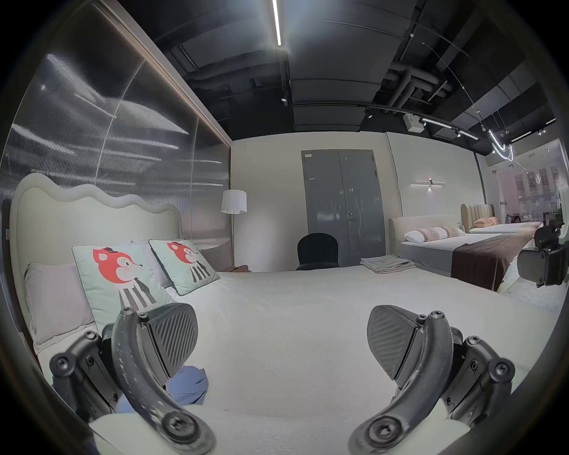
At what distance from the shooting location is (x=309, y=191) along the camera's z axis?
9.467 feet

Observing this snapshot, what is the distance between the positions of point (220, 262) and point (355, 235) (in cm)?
229.5

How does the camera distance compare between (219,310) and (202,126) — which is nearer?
(219,310)

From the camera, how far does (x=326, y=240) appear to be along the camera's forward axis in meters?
1.977

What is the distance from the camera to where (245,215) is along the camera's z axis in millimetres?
2901

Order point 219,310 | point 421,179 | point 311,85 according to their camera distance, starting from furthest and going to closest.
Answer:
point 421,179 > point 311,85 > point 219,310

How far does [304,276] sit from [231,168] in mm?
2640

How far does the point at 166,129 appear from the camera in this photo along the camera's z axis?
1257 millimetres

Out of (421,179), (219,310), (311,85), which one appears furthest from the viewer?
(421,179)

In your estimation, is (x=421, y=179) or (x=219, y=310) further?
(x=421, y=179)

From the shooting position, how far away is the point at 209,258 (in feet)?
6.809

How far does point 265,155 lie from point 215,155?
37.33 inches

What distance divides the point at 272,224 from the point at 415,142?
3660 millimetres

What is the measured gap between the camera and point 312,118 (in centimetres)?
254.9

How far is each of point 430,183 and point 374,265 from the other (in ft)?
10.479

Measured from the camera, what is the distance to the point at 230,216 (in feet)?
9.554

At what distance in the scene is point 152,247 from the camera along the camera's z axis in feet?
2.674

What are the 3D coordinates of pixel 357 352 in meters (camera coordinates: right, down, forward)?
(0.178, 0.307, 0.311)

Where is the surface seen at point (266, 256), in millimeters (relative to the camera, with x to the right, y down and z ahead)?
(-320, 511, 2828)

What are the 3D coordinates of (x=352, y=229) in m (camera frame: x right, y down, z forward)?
(1.181, 0.042, 2.817)

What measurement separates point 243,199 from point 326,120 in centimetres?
205.0

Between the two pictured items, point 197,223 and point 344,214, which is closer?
point 197,223

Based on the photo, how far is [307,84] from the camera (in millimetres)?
1726
